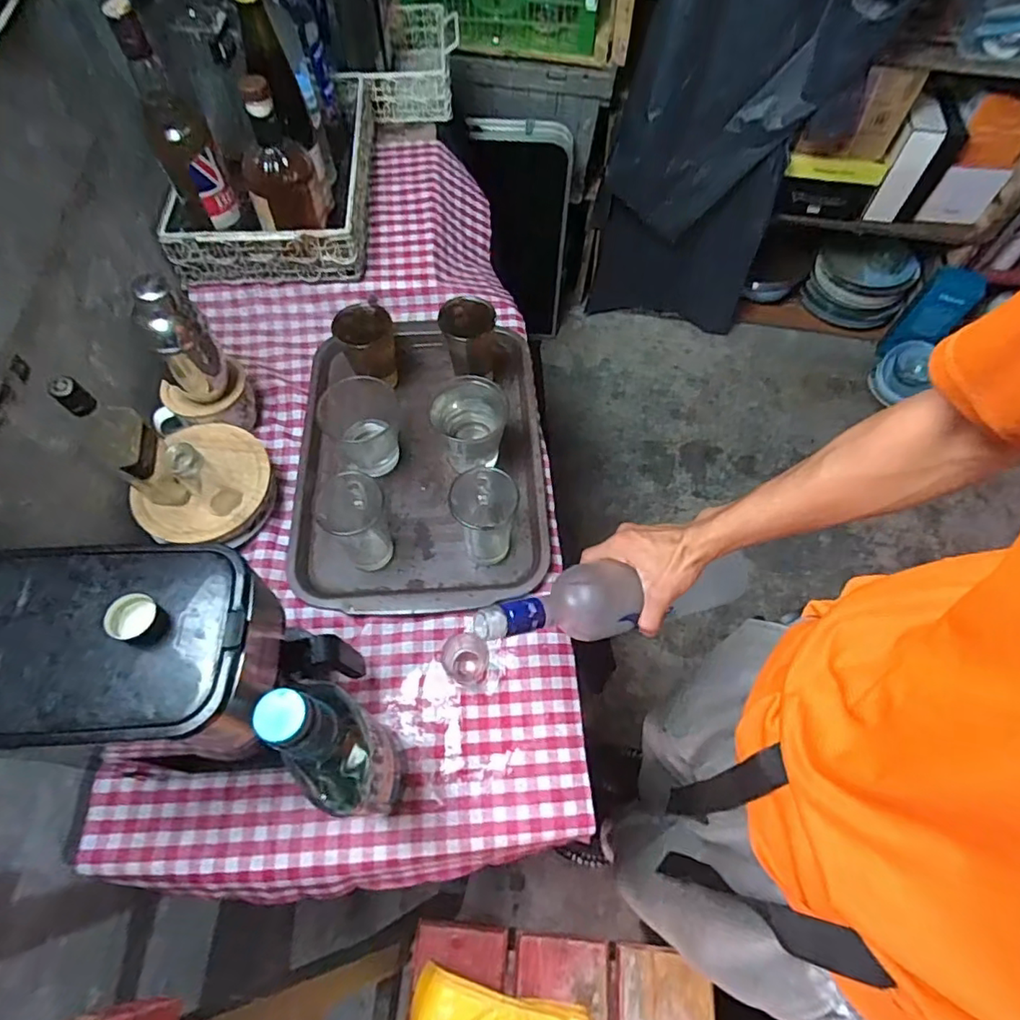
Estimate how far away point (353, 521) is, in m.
0.619
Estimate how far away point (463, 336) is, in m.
0.723
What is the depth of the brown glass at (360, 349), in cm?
76.3
